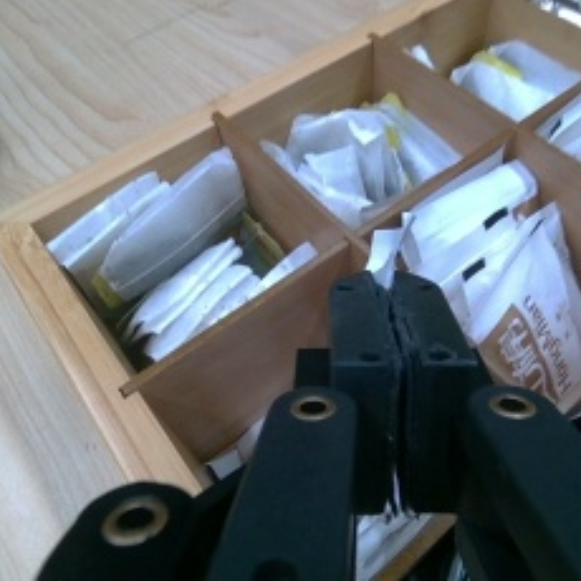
1. Suppose another picture is butted against this photo's right edge. Is the tea bag packet seen at (x=193, y=215) nearer that shared border than the opposite edge?
Options: yes | no
no
2. Pulling the tea bag packet seen at (x=193, y=215) to centre it in the picture: is the trailing edge its left or right side?
Options: left | right
left
